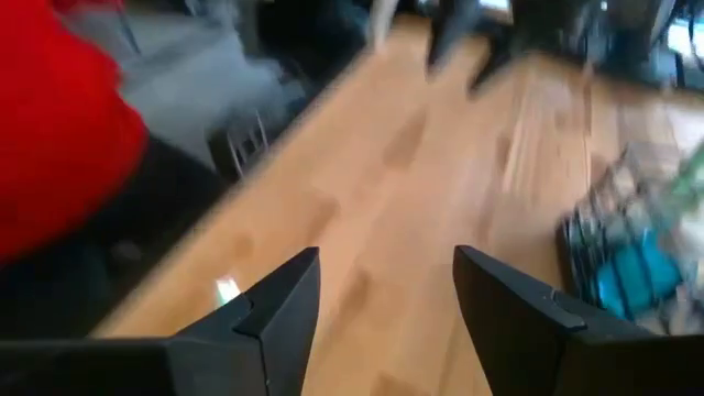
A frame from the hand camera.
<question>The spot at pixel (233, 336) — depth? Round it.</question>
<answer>Maybe 6 centimeters.</answer>
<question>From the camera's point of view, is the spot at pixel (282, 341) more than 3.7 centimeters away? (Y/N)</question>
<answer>Y</answer>
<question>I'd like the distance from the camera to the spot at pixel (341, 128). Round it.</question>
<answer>Estimated at 41 centimeters.</answer>
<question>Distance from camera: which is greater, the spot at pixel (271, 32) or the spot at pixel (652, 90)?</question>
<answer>The spot at pixel (271, 32) is further.</answer>
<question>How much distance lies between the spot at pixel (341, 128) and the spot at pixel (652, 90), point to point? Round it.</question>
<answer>Roughly 47 centimeters in a straight line.</answer>
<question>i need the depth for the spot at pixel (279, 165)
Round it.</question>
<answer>36 centimeters.</answer>
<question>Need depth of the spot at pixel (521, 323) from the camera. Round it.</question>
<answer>I'd estimate 7 centimeters.</answer>
